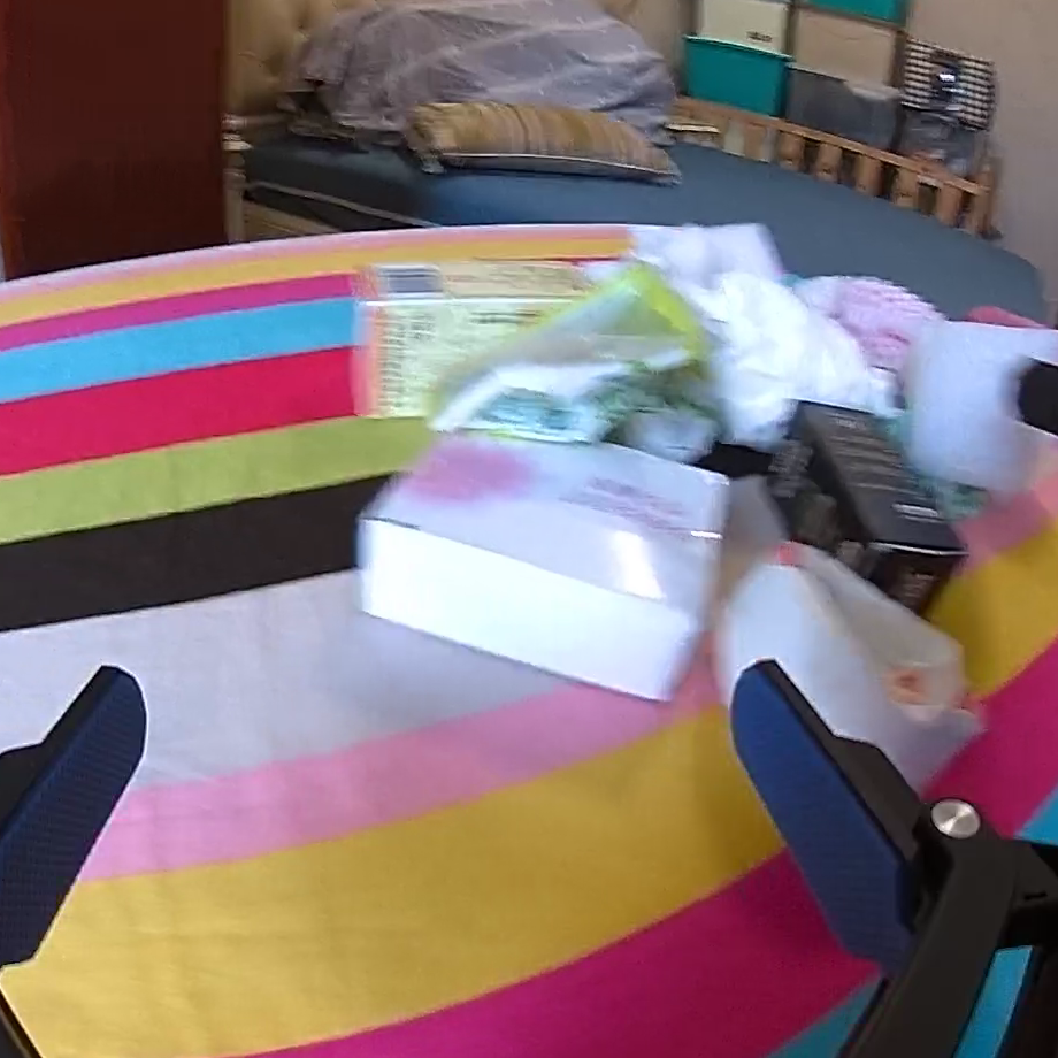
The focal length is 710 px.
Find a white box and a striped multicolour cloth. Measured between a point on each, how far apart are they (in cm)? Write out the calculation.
White box: at (573, 560), depth ≈ 17.8 cm
Striped multicolour cloth: at (414, 924), depth ≈ 13.1 cm
Offset across the image ≈ 8.4 cm
Depth offset = 17.8 - 13.1 = 4.7 cm
Straight-line distance = sqrt(offset across the image^2 + depth offset^2) = sqrt(8.4^2 + 4.7^2) = 9.6 cm
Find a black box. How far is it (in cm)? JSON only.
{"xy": [848, 492], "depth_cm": 20.1}
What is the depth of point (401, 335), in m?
0.27
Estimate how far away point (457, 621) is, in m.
0.20
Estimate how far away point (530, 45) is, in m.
1.73
